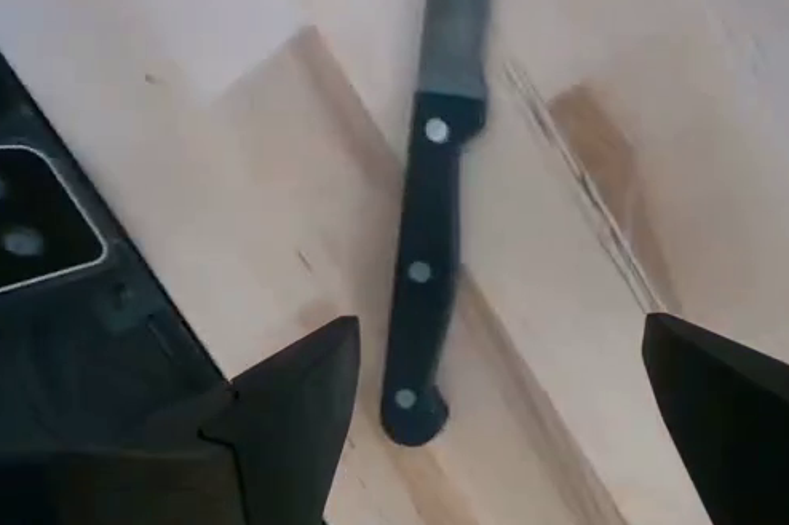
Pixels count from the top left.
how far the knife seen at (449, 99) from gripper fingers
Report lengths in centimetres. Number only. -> 6.7
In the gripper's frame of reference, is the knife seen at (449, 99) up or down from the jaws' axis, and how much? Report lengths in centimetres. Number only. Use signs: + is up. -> 4.3
